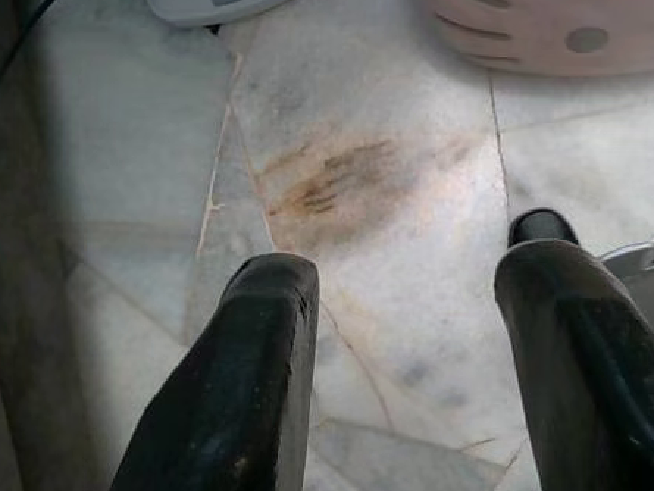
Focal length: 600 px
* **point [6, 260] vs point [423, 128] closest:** point [6, 260]
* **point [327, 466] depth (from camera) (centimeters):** 66.6
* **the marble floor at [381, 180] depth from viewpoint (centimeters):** 62.9
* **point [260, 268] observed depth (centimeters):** 8.7
